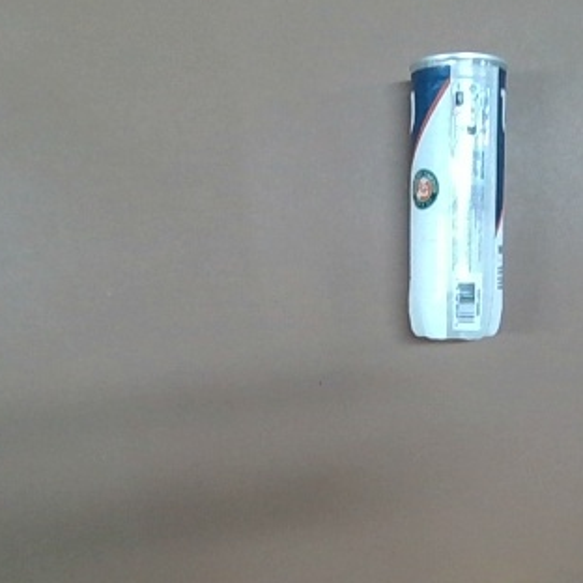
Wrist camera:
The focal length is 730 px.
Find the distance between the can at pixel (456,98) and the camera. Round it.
53 centimeters
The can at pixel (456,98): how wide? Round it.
7 centimeters
